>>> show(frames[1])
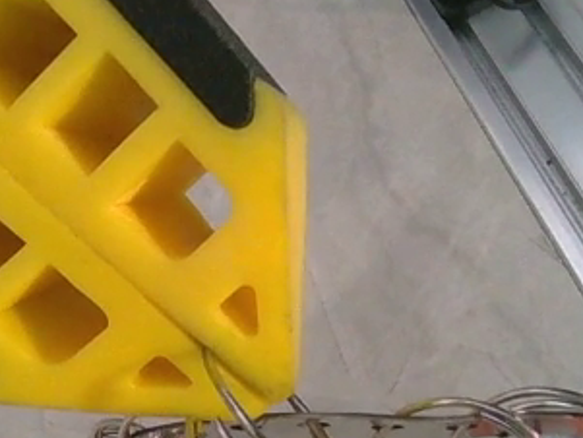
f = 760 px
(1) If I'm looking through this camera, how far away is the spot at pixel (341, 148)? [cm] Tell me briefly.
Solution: I'd say 35.7 cm.
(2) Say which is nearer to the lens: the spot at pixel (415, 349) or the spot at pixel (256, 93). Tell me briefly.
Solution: The spot at pixel (256, 93) is the nearer one.
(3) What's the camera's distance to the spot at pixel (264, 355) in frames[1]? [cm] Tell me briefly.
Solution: Depth: 8.6 cm.
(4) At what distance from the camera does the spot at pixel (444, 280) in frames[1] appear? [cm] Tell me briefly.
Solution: Somewhere near 32.2 cm.
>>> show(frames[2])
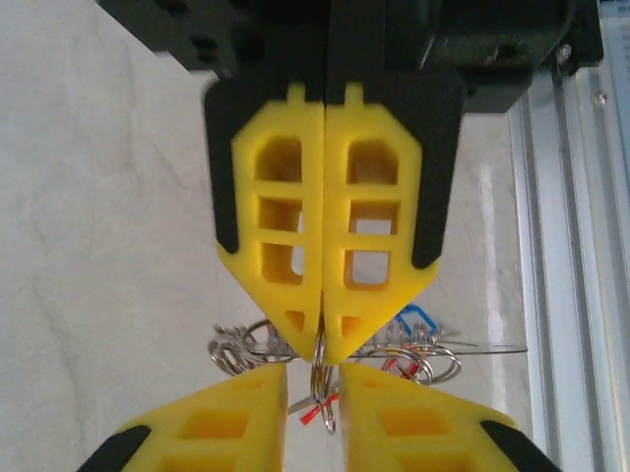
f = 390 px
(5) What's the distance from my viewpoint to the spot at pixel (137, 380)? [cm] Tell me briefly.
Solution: 32.9 cm.
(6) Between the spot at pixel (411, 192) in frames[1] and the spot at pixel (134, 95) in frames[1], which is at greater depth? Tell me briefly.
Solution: The spot at pixel (411, 192) in frames[1], I'd say.
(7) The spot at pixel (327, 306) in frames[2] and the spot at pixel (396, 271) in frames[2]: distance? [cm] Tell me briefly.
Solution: Around 1.7 cm, point to point.
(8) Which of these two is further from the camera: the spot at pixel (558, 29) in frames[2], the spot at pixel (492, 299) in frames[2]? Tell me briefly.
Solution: It would be the spot at pixel (492, 299) in frames[2].
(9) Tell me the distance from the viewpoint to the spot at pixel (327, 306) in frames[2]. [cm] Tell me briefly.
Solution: I'd estimate 8.7 cm.
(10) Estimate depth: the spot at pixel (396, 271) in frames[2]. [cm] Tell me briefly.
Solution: Estimated at 8.1 cm.
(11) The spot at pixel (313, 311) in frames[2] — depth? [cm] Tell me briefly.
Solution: 8.7 cm, roughly.
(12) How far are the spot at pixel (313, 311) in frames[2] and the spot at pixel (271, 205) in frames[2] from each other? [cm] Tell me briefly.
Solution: About 2.6 cm, straight-line.
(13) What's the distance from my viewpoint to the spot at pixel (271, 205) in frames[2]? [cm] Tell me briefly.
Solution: It's roughly 8.7 cm from the lens.
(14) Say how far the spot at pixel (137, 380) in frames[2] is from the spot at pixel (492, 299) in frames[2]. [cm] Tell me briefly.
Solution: 30.5 cm
